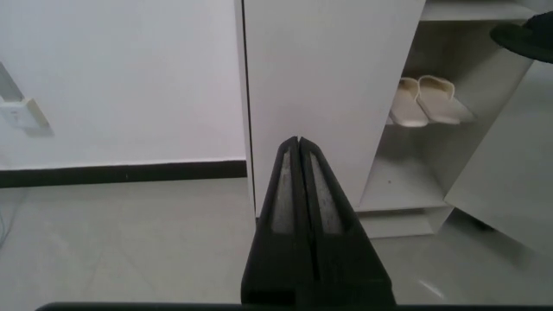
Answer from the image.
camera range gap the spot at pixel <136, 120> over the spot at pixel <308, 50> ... 0.38 m
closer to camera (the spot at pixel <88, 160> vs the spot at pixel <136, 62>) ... the spot at pixel <136, 62>
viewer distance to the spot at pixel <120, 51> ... 0.65 m
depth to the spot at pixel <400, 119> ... 0.57 m
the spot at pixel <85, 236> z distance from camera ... 0.78 m
